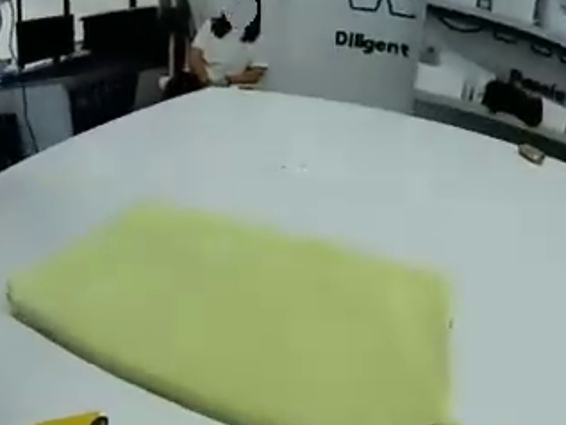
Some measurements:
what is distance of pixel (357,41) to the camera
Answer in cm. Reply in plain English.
The estimated depth of pixel (357,41) from the camera is 245.3 cm.
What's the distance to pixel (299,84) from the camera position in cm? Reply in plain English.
Along the camera's viewing axis, pixel (299,84) is 271.5 cm out.
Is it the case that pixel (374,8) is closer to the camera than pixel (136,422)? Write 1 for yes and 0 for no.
0
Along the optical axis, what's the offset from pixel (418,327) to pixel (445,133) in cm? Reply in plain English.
Measured from the camera, pixel (445,133) sits behind pixel (418,327) by 63.1 cm.
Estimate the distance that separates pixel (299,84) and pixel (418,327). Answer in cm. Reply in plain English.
A string stretched from pixel (299,84) to pixel (418,327) would measure 264.8 cm.
